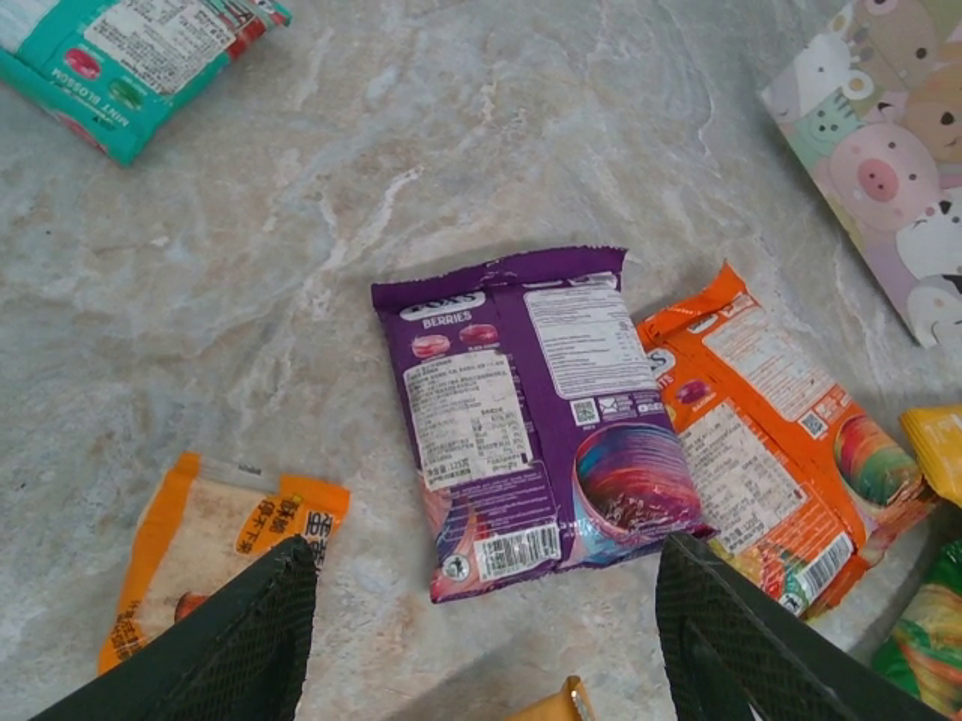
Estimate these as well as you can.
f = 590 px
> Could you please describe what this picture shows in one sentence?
Several colourful packets and an item printed with cartoon animals lie on a marbled surface, with two dark gripper fingers reaching in from the bottom edge.
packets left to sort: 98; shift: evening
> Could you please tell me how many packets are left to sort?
98 packets
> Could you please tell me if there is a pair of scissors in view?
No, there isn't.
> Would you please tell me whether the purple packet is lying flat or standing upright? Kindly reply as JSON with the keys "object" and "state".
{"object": "purple packet", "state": "lying flat"}
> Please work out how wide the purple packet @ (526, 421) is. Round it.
roughly 12 cm
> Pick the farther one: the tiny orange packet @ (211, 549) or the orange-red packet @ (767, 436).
the orange-red packet
